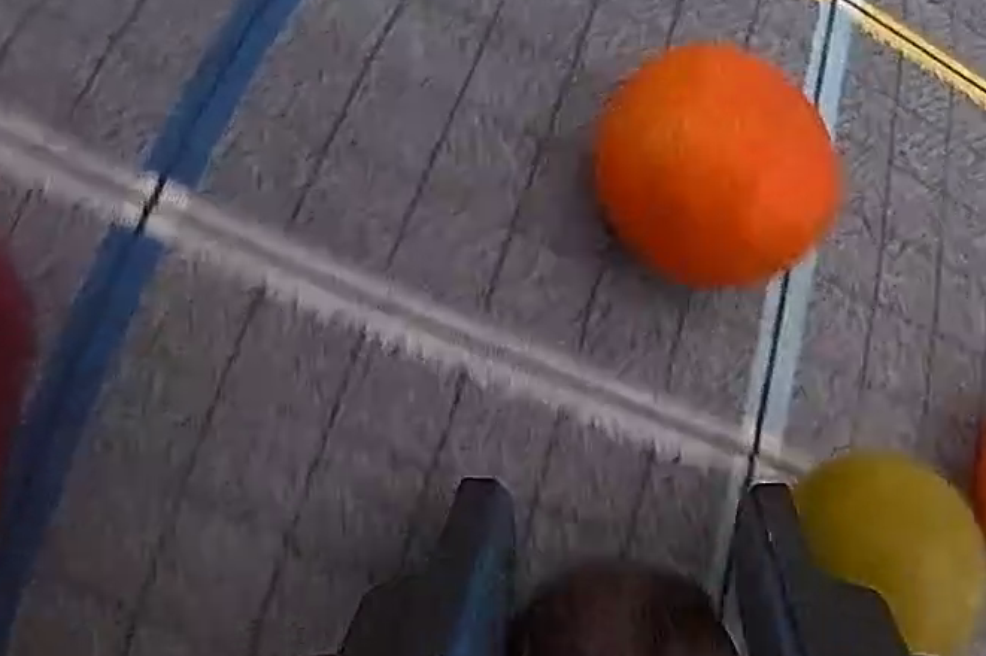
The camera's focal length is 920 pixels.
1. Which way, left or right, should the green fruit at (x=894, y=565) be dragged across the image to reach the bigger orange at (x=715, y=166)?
left
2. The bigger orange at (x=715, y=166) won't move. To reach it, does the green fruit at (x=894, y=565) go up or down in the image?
up
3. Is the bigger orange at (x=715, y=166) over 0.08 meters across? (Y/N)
N.
